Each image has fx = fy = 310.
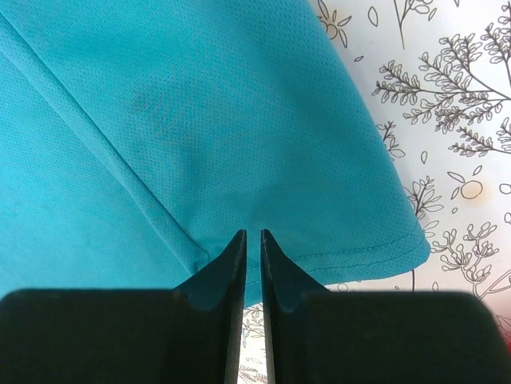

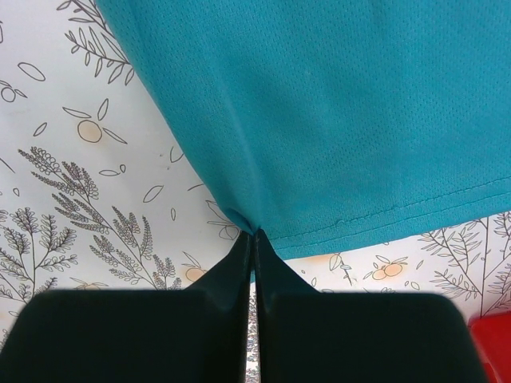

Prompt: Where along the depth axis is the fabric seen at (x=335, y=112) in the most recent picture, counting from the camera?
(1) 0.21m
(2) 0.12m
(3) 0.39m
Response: (2)

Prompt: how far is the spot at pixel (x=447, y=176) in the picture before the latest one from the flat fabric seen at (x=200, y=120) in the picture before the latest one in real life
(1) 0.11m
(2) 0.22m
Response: (1)

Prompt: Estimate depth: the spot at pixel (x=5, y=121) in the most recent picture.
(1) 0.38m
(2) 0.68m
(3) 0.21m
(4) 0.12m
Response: (4)

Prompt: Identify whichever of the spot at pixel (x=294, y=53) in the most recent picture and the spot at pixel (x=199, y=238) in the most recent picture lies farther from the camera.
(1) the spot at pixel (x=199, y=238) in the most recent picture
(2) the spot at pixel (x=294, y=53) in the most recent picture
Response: (1)

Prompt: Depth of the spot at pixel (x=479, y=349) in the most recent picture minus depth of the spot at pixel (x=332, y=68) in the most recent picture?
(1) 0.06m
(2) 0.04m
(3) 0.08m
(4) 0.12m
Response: (3)

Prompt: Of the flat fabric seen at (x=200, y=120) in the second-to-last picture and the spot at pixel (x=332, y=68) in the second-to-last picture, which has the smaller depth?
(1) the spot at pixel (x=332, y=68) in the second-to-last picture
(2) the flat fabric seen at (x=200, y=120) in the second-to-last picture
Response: (1)

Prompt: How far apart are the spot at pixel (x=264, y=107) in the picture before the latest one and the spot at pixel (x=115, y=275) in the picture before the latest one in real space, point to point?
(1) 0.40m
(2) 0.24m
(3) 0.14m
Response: (3)

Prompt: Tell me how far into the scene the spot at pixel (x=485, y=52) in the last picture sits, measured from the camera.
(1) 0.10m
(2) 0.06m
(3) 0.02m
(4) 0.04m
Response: (1)

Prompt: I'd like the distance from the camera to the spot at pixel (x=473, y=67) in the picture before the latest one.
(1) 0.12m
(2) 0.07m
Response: (1)

